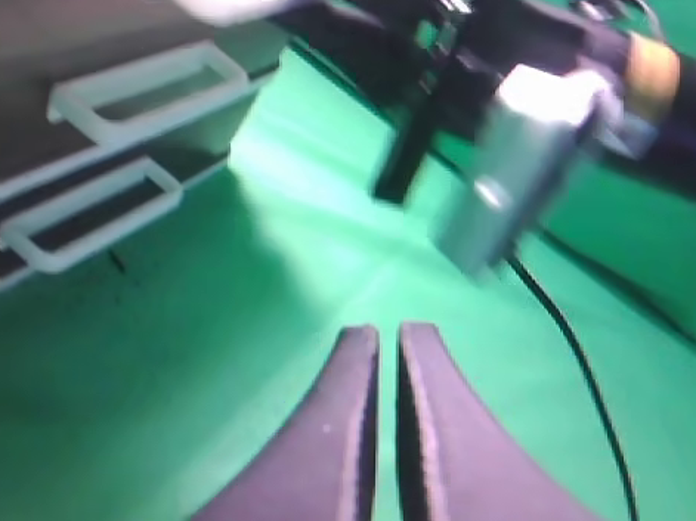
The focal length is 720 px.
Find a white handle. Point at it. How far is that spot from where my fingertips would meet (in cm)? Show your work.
Where the fingertips would meet: pixel (393, 381), depth ≈ 12.0 cm
White handle: pixel (16, 229), depth ≈ 36.4 cm
Forward = object depth - fingertip depth = 36.4 - 12.0 = 24.4 cm
Right of the fingertips ≈ -18.2 cm
Down from the fingertips ≈ -1.2 cm
Straight-line distance = √(forward² + right² + down²) = √(24.4² + (-18.2)² + (-1.2)²) = 30.5 cm
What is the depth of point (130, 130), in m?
0.32
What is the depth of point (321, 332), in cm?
49.9
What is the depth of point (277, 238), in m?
0.54
